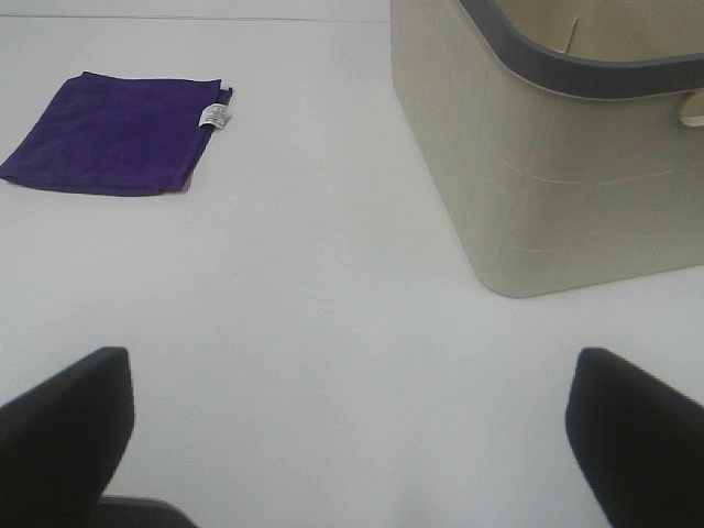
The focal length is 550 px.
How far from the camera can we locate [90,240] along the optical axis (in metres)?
0.475

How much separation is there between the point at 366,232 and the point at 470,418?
179 millimetres

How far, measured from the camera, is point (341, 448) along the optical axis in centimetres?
35.9

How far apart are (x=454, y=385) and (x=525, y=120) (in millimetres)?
187

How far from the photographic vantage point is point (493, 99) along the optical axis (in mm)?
324

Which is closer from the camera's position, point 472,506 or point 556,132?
point 556,132

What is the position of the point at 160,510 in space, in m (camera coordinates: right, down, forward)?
(-0.115, 0.159, 0.333)

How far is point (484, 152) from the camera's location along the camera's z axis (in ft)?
1.176

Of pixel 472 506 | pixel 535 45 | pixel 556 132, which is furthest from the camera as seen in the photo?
pixel 472 506

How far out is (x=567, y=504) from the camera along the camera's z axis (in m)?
0.336

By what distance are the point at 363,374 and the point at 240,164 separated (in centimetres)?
25.1

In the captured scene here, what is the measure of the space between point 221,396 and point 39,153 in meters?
0.333

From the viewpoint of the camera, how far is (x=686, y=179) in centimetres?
34.7

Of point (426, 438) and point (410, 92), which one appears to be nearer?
point (426, 438)

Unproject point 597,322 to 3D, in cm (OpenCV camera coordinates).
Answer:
(18.4, 5.8, 41.7)

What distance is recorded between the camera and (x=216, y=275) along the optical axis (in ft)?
1.474

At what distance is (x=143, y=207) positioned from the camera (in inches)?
19.67

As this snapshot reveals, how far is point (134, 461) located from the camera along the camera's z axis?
1.165 feet

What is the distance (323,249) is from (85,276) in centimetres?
19.4

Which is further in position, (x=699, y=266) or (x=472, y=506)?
(x=699, y=266)

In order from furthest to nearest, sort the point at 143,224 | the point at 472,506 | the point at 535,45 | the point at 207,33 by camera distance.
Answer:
the point at 207,33 > the point at 143,224 > the point at 472,506 > the point at 535,45

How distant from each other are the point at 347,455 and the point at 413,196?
0.791 ft

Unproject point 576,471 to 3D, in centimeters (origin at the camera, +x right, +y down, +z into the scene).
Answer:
(14.1, 14.2, 34.8)
